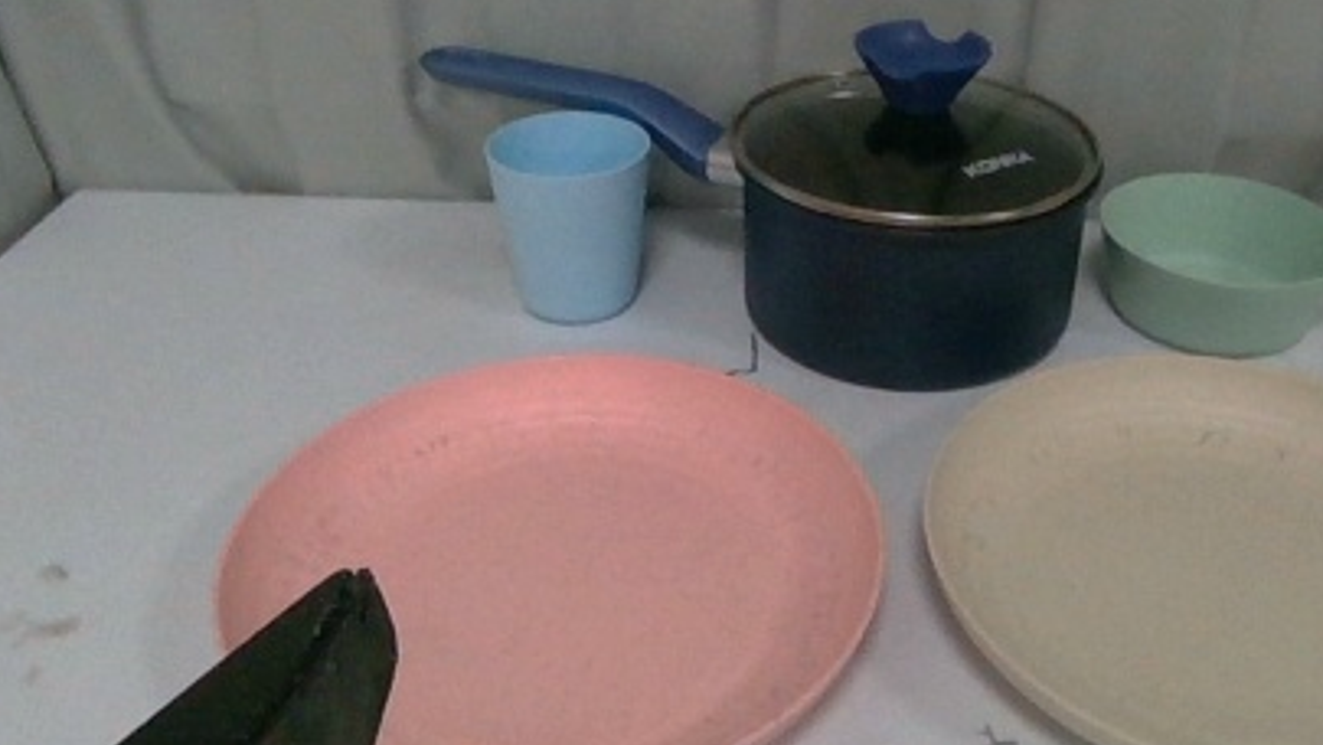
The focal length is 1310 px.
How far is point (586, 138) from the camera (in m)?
0.634
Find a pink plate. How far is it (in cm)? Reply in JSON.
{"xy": [553, 579], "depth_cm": 47.1}
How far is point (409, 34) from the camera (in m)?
0.667
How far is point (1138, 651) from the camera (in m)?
0.438
